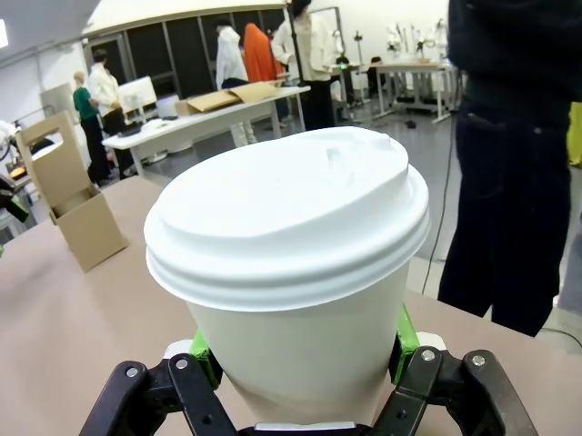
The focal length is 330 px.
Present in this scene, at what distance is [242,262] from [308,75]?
317.1 centimetres

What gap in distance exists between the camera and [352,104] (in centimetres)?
515.6

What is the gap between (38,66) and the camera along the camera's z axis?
3.818 meters

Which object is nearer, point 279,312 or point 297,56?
point 279,312

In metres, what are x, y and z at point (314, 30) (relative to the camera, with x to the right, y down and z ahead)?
(0.215, -1.829, 2.724)

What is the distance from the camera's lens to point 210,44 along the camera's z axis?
5.824m

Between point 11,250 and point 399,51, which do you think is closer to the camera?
point 11,250

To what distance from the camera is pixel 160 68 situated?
5.299 meters

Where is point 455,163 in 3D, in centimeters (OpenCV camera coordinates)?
(149.2, -56.6, 273.6)

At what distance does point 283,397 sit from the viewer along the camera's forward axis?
96 millimetres

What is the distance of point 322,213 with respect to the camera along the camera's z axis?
0.064 m

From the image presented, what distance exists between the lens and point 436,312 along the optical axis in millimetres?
249

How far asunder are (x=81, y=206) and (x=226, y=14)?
6930mm

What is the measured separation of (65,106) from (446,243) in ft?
18.788

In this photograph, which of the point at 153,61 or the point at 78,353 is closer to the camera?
the point at 78,353

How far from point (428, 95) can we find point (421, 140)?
169.6 centimetres

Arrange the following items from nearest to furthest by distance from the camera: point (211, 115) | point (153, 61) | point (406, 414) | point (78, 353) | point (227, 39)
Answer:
point (406, 414), point (78, 353), point (211, 115), point (227, 39), point (153, 61)

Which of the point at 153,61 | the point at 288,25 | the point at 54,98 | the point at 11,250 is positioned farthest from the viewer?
the point at 153,61

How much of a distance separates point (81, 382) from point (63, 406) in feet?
0.103

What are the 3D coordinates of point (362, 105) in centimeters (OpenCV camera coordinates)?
(123.5, -208.8, 541.9)

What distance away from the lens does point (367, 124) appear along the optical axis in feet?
14.212

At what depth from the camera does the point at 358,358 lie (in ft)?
0.292

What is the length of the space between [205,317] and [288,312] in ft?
0.082
